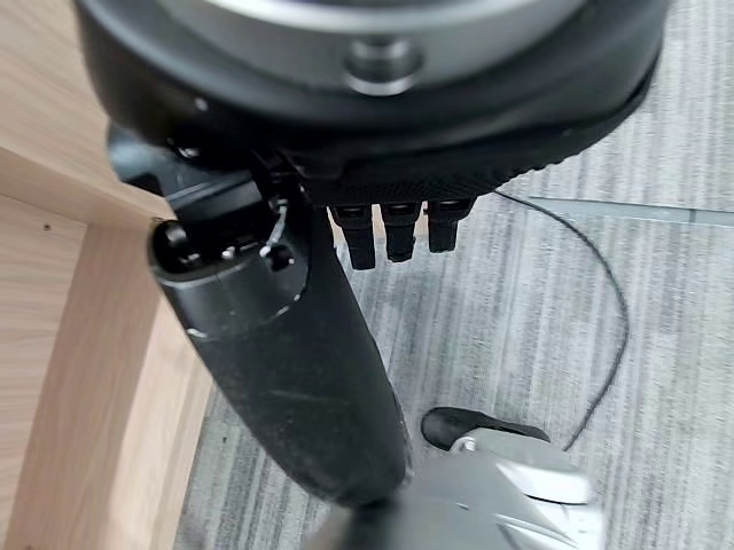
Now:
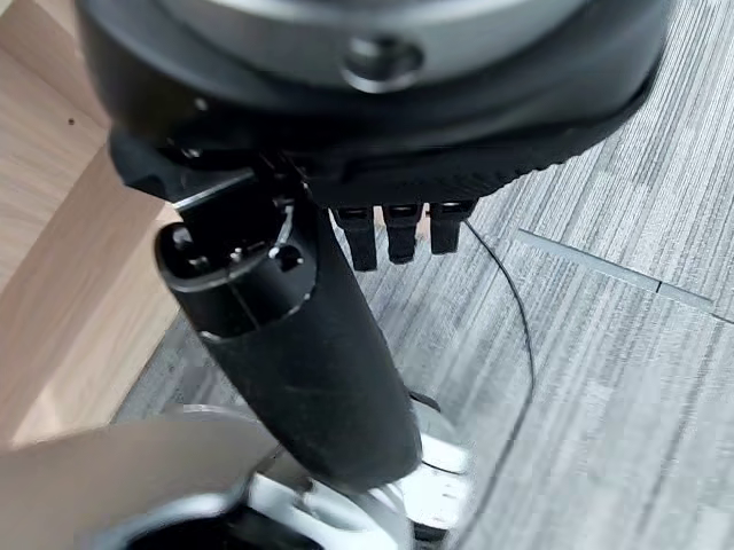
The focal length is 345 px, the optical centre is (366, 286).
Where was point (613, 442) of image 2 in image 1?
[693, 389]
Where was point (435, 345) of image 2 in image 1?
[480, 341]
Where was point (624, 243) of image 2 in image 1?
[644, 180]
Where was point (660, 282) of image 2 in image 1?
[692, 210]
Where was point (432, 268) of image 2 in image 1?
[453, 260]
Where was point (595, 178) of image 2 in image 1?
hidden
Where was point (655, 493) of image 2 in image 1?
out of view
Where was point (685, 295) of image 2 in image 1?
[722, 216]
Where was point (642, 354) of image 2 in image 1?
[696, 290]
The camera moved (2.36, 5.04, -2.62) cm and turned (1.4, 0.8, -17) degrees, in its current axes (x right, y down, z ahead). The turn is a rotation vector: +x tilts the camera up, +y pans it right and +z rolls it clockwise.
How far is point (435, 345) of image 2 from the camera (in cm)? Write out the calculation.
Same point in image 1: (480, 341)
Lens distortion: small
Corrected for the turn = (480, 341) rotated by (-1.4, -0.8, 17) degrees = (453, 380)
Disparity in y = 380 - 345 = 35 px
Pixels from centre = 380 - 286 = 94 px
Depth = (focal length × move down - pixels from centre × move ahead) / disparity = (345 × 5.04 - 94 × (-2.62)) / 35 = (1738.8 - (-246.28)) / 35 = 1985.08 / 35 = 56.7 cm
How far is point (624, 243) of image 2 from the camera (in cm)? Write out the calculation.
Same point in image 1: (644, 180)
Lens distortion: small
Corrected for the turn = (644, 180) rotated by (-1.4, -0.8, 17) degrees = (652, 274)
Disparity in y = 274 - 243 = 31 px
Pixels from centre = 274 - 286 = -12 px
Depth = (focal length × move down - pixels from centre × move ahead) / disparity = (345 × 5.04 - (-12) × (-2.62)) / 31 = (1738.8 - 31.44) / 31 = 1707.36 / 31 = 55.1 cm
